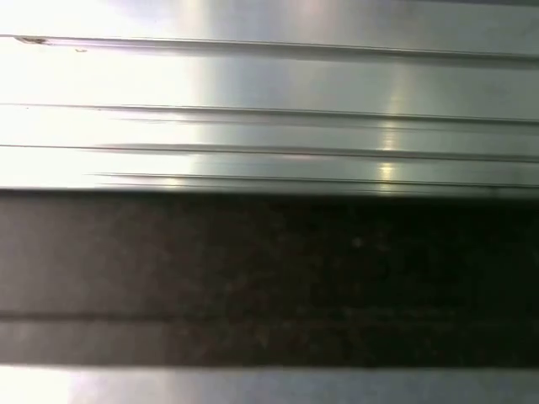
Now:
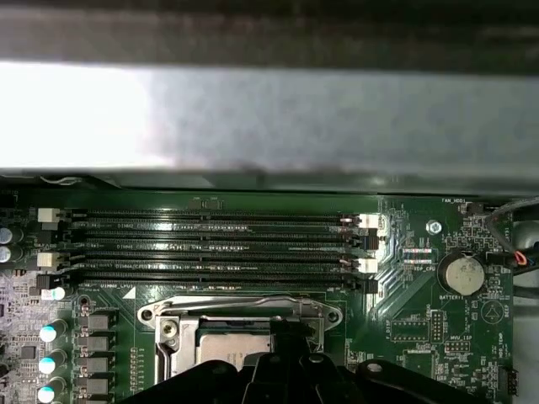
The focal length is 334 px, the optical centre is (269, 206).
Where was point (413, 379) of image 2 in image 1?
out of view
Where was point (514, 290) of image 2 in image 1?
out of view
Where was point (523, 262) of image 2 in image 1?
out of view
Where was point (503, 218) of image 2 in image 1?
out of view
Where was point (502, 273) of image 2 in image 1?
out of view
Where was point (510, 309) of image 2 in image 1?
out of view
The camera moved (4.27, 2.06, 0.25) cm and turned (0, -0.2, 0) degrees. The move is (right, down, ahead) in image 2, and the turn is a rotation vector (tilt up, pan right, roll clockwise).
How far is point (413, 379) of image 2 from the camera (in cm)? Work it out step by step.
Same point in image 1: out of view, so can't triangulate
Depth ≈ 9.9 cm
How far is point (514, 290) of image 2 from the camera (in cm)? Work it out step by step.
Same point in image 1: out of view, so can't triangulate
Depth ≈ 18.6 cm
